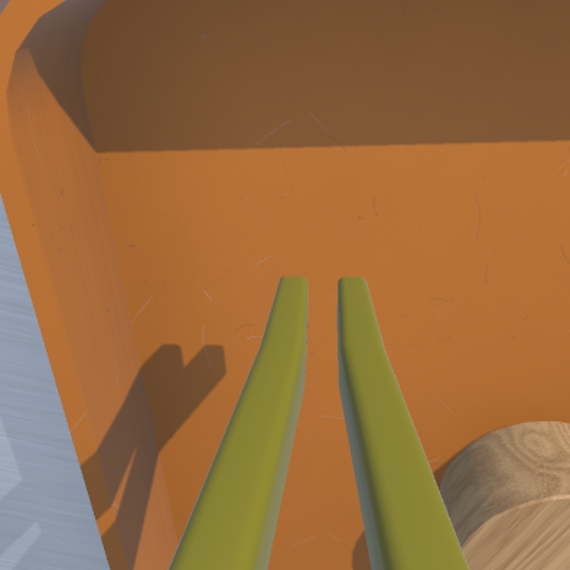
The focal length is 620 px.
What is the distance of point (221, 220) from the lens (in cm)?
15.8

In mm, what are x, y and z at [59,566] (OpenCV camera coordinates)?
(-80, 100, 238)

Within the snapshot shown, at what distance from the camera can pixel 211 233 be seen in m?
0.160

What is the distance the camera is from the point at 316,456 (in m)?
0.198

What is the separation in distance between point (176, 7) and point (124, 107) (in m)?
0.026

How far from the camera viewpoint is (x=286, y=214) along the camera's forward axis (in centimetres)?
15.6

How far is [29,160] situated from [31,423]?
4.33 inches

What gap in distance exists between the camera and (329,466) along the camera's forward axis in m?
0.200

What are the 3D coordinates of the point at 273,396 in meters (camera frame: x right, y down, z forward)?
(-0.002, 0.016, 0.094)

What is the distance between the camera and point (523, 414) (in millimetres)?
184

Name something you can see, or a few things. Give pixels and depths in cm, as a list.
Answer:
- cylinder (551, 527): 16.7 cm
- tray (409, 172): 14.8 cm

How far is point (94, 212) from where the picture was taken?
0.493 feet

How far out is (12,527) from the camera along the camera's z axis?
0.749ft
